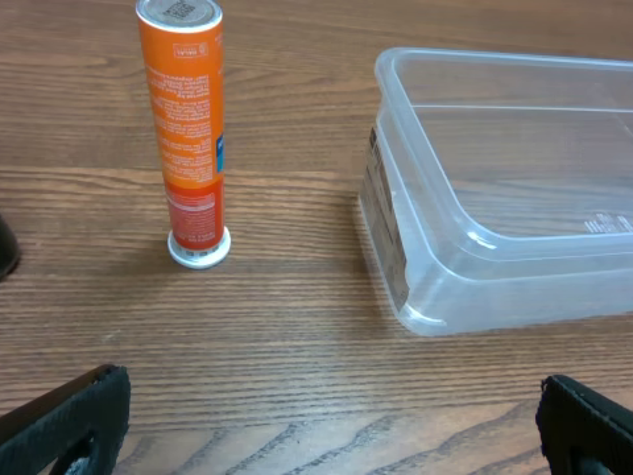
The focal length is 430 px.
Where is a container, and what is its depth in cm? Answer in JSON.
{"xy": [558, 205], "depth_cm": 32.3}
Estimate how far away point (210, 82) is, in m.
0.153
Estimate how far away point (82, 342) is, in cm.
20.2
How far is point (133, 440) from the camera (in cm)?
18.2
